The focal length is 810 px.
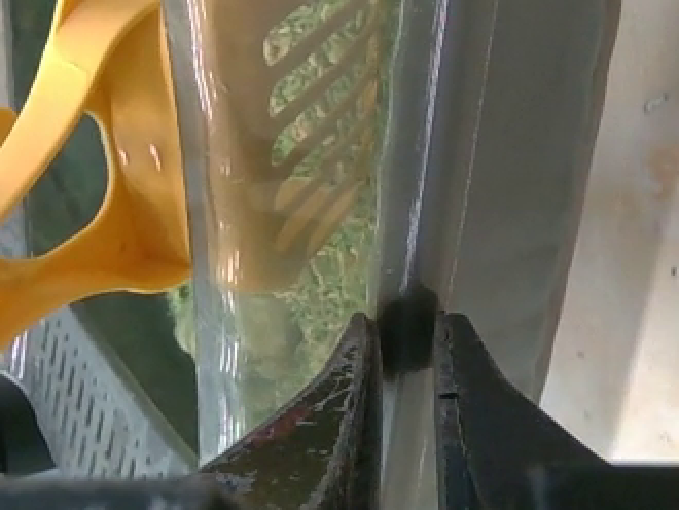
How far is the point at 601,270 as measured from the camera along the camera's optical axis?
0.600 feet

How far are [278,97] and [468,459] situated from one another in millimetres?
91

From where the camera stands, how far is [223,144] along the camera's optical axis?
15.7 cm

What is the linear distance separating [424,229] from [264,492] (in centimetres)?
10.4

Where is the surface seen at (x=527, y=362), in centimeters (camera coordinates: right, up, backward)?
(4.6, -2.6, -19.5)

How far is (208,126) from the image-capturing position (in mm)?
156

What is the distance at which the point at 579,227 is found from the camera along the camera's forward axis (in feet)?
0.611

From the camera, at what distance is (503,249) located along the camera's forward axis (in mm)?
171

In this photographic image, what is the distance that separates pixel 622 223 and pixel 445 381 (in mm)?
88

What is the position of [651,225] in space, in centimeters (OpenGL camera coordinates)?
(6.8, 0.6, -16.9)

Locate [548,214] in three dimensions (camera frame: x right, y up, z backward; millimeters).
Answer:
(47, 9, -177)

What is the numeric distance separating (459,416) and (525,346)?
102 mm

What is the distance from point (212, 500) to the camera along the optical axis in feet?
0.116

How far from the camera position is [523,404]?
0.097 metres

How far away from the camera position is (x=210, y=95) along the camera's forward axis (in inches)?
5.99

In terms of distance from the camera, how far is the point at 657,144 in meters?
0.164

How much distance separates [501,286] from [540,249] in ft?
0.044
